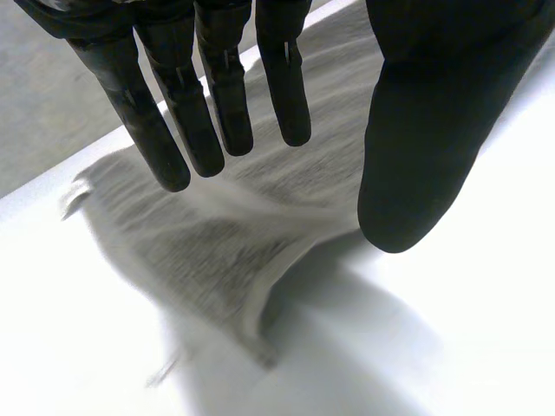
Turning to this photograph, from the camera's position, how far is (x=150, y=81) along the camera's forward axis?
637mm

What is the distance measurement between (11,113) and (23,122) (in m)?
0.020

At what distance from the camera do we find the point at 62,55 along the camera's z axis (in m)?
0.554

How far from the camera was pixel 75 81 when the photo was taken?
1.887 ft

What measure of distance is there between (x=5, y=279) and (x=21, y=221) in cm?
14.6

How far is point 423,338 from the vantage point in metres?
0.175

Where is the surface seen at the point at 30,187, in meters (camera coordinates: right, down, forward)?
(-0.397, -0.037, 0.541)

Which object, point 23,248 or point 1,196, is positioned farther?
point 1,196

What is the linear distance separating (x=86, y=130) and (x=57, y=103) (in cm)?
5.9

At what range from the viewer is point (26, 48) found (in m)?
0.527

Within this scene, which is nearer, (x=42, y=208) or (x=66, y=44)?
(x=42, y=208)

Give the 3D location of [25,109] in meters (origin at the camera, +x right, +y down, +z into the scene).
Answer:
(-0.412, -0.165, 0.550)

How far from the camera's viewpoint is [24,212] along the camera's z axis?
443mm

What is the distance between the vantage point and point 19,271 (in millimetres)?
306

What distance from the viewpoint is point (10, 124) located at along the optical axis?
546 millimetres

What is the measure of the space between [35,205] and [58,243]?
0.171 meters

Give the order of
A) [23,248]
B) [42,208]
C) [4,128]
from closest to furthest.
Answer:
1. [23,248]
2. [42,208]
3. [4,128]
